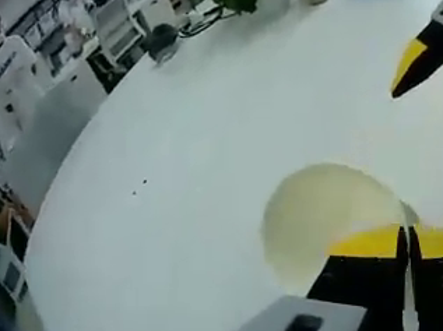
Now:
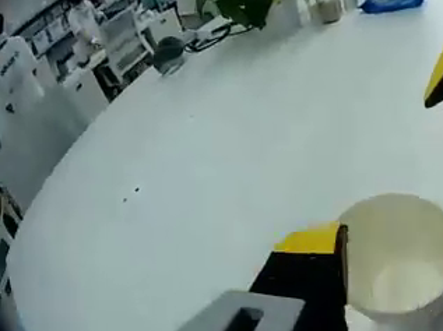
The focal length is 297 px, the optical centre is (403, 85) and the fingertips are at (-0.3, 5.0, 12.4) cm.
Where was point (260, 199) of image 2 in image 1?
[256, 187]
